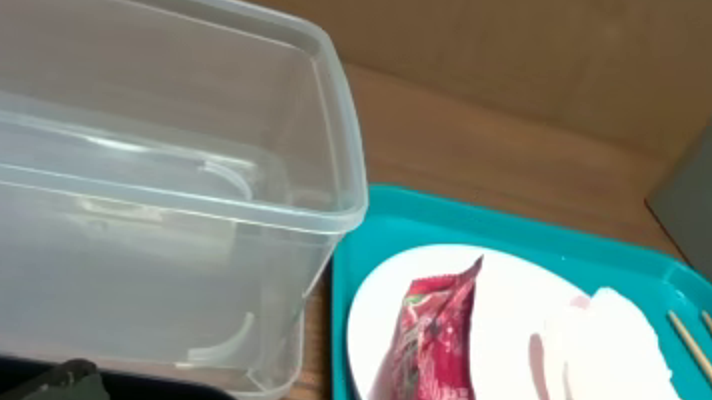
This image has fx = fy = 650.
**Find the distance between the surface at x=711, y=245 and the camera.
A. 50.6 centimetres
B. 23.7 centimetres
C. 108.3 centimetres**
A. 50.6 centimetres

**Find the distance between the surface at x=525, y=355 and the camera.
A. 12.4 centimetres
B. 35.4 centimetres
C. 17.6 centimetres
D. 25.0 centimetres**
B. 35.4 centimetres

**Find the distance between the surface at x=279, y=263 and the camera.
A. 7.7 centimetres
B. 23.9 centimetres
C. 11.3 centimetres
D. 16.4 centimetres**
B. 23.9 centimetres

**Find the distance between the surface at x=151, y=7 and the camera.
A. 65.7 centimetres
B. 18.8 centimetres
C. 35.1 centimetres**
C. 35.1 centimetres

**Find the distance between the surface at x=347, y=303 and the camera.
A. 110.0 centimetres
B. 34.3 centimetres
C. 50.6 centimetres
D. 74.6 centimetres**
B. 34.3 centimetres

